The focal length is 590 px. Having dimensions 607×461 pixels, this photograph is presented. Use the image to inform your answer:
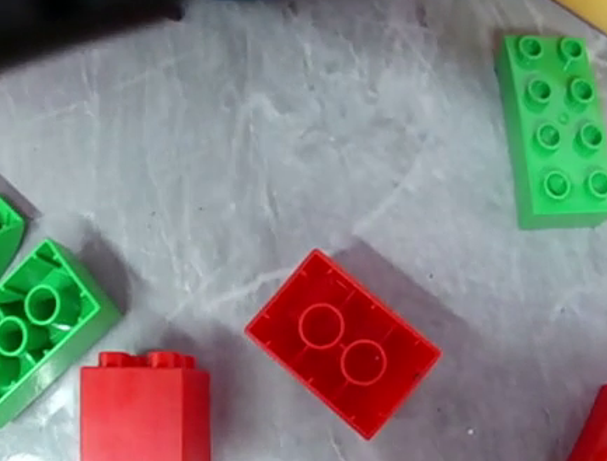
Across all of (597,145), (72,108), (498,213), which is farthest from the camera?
(72,108)

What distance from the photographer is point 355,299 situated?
16.7 cm

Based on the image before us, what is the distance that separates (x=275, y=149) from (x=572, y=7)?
130 mm

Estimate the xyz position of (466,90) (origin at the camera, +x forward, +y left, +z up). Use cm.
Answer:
(20.3, -6.0, 4.9)

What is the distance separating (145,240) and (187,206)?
1.9 centimetres

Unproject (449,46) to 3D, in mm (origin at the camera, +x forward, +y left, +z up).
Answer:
(208, -56, 67)

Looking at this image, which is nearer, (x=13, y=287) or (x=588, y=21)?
(x=13, y=287)

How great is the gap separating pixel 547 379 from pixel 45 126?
206 millimetres

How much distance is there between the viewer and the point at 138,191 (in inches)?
8.06

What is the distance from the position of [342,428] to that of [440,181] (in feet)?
0.283

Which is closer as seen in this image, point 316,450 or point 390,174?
point 316,450

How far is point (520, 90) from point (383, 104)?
0.050 metres

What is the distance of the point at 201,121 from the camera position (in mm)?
209

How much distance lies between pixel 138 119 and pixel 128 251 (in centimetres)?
5.0

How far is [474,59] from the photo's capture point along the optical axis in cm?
20.6

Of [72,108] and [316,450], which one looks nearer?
[316,450]

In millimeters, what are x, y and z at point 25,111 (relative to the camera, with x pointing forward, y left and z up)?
(219, 112, 48)

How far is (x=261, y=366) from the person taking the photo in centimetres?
18.6

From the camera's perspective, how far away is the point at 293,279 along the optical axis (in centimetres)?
16.8

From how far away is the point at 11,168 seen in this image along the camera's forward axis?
0.212 metres

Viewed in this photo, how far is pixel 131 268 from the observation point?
0.198m

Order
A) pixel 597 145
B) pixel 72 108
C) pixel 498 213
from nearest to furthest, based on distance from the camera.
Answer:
pixel 597 145, pixel 498 213, pixel 72 108

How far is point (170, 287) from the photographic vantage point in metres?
0.195
